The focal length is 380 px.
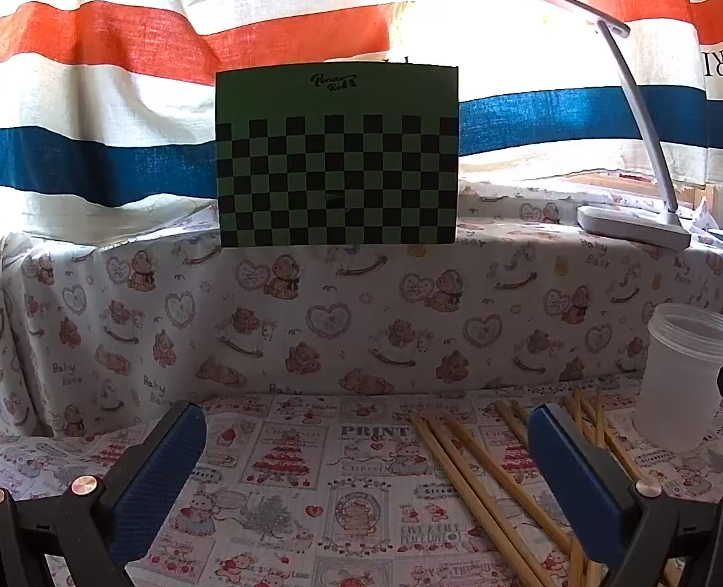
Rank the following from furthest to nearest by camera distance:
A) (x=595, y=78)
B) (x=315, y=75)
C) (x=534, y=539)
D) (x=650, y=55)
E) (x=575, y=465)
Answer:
(x=595, y=78), (x=650, y=55), (x=315, y=75), (x=534, y=539), (x=575, y=465)

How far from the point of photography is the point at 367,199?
0.262 m

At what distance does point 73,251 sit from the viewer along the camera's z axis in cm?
28.9

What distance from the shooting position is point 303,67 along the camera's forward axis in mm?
227

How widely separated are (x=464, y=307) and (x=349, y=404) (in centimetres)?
13.0

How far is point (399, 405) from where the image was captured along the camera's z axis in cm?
32.1

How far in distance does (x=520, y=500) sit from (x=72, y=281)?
1.390 feet

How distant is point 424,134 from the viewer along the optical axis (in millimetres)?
246

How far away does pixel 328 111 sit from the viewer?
9.39 inches

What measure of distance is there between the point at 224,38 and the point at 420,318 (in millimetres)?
316

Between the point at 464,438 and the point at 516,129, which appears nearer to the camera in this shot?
the point at 464,438

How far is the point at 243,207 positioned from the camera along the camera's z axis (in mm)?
261

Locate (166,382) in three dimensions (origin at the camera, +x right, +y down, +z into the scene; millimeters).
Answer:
(-182, 83, 315)

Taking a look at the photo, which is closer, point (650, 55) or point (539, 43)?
point (650, 55)

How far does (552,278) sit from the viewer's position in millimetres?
307

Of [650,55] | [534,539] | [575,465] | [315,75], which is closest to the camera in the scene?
[575,465]

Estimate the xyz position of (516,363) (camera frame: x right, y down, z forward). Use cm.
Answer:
(14.5, 6.5, 33.3)

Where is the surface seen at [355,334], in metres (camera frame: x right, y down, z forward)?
(-0.005, 0.034, 0.317)

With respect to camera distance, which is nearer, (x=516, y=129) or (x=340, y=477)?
(x=340, y=477)

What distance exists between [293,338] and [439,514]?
18.3 centimetres

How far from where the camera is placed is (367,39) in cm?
34.9

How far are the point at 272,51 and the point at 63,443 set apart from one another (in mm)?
427

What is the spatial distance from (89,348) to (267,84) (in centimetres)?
31.0
